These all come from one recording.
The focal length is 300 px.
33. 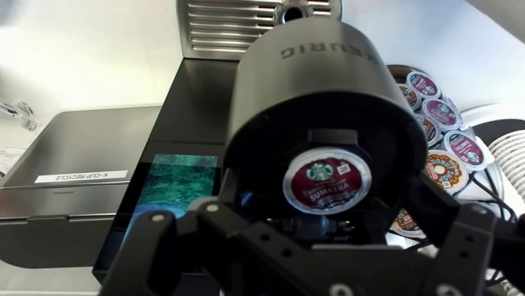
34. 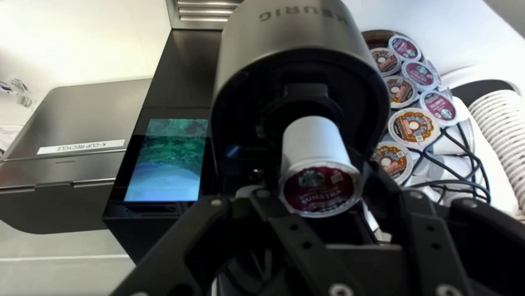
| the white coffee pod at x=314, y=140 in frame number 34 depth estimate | 16.1 cm |
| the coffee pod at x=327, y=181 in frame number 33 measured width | 5.0 cm |
